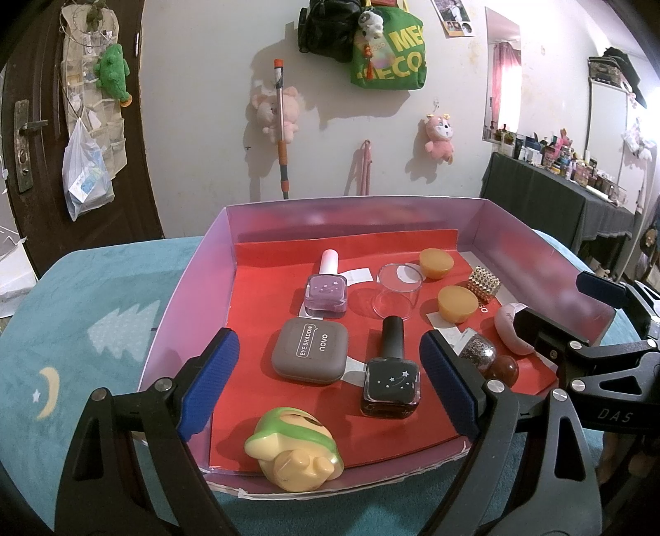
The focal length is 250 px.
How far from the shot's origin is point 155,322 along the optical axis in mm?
194

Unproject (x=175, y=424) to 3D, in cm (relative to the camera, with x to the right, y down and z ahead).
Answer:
(-4.3, 4.6, 5.2)

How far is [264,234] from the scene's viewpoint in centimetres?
25.6

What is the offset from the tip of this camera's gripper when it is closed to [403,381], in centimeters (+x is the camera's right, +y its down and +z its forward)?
(4.5, 3.5, 0.3)

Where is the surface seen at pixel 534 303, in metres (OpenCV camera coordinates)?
(0.222, 0.044, 0.204)

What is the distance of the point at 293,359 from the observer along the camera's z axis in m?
0.152

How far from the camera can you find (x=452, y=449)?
0.106 meters

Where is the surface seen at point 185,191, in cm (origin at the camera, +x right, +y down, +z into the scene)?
(-70.2, -35.3, 108.0)

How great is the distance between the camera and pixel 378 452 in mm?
113

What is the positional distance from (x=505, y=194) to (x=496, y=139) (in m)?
0.349

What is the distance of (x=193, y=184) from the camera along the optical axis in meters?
1.069

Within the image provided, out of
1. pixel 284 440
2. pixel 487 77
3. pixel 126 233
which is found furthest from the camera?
pixel 487 77

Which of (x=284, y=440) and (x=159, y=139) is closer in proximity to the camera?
(x=284, y=440)

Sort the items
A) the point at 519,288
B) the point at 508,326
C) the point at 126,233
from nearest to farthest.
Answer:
the point at 508,326 → the point at 519,288 → the point at 126,233

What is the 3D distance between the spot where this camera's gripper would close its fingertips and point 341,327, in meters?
0.049

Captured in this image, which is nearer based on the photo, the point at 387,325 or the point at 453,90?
the point at 387,325

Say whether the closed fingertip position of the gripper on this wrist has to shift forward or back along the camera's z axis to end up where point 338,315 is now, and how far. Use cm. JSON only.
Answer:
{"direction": "forward", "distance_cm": 7.6}

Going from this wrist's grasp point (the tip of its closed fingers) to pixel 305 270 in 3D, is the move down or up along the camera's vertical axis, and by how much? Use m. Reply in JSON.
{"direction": "up", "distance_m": 0.027}

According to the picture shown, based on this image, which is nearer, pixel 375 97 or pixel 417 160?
pixel 375 97

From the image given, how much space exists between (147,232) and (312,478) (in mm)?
1291

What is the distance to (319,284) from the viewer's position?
0.694 ft

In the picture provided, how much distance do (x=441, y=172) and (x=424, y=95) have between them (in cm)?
42.4

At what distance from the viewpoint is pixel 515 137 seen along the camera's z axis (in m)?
1.013

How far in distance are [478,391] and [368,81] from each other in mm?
1062

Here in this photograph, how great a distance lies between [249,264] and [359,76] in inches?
36.13

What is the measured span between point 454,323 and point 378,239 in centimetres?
12.0

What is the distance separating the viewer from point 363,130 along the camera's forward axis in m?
1.043
